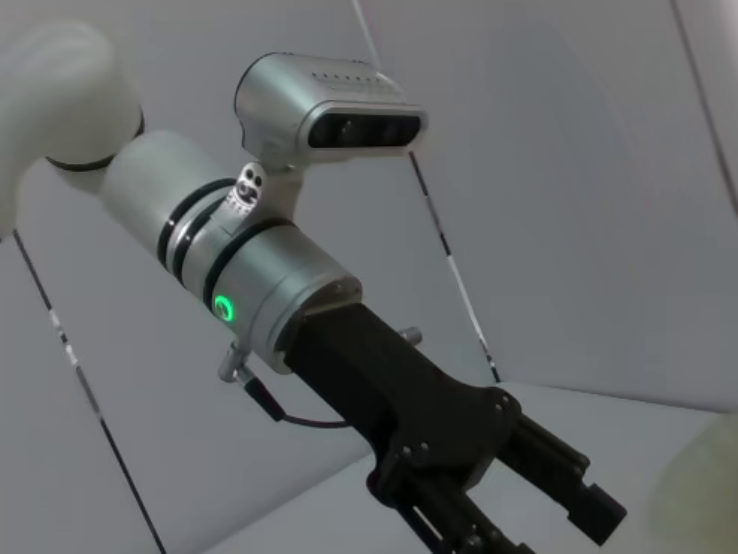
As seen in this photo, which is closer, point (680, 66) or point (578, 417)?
point (680, 66)

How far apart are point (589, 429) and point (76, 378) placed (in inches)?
18.82

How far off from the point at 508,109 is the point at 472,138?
7.2cm

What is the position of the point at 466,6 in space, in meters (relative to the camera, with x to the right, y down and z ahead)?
(0.087, -0.239, 0.803)

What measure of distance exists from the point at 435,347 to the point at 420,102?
27.0 cm

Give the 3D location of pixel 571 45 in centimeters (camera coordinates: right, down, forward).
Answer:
(15.8, -18.1, 71.0)

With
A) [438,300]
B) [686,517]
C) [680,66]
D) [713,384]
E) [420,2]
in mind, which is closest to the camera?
[686,517]

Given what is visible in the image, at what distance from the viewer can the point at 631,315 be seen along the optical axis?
2.595ft

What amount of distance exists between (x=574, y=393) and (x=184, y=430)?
1.283ft

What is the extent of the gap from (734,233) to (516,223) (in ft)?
0.840

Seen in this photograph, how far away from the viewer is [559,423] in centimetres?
84.7

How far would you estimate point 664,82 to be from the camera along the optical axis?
64.7cm

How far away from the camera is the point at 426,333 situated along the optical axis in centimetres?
100.3

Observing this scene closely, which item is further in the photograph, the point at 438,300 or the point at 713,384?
the point at 438,300

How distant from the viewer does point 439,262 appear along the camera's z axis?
3.304 feet

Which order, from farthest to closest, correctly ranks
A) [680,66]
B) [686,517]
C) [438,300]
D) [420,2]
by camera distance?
[438,300] → [420,2] → [680,66] → [686,517]

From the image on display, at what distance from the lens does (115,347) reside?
879 mm

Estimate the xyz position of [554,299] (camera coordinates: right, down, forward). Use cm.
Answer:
(18.0, 2.2, 87.5)

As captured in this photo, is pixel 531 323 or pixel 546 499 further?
pixel 531 323

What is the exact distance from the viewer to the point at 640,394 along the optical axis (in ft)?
2.715

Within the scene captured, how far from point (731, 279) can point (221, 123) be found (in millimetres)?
504

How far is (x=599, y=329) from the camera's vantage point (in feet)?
2.745

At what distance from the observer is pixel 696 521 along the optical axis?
1.750 ft
